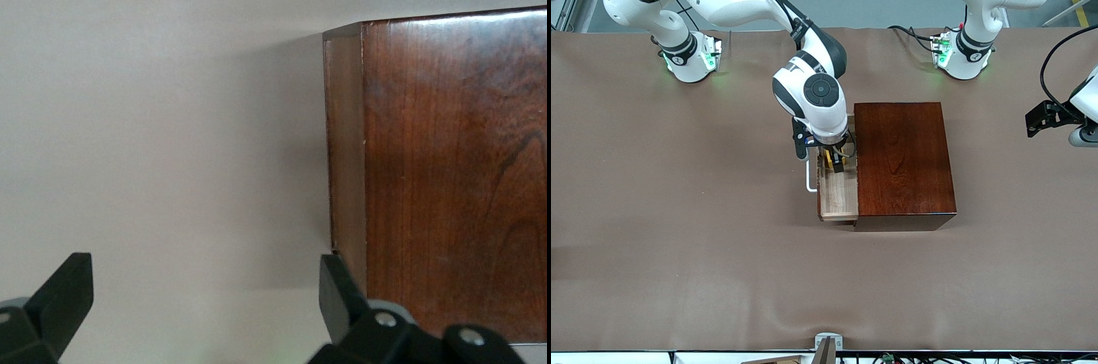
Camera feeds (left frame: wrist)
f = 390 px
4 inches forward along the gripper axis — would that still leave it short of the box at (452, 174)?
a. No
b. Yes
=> b
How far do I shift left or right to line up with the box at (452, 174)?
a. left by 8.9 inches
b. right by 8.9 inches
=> b
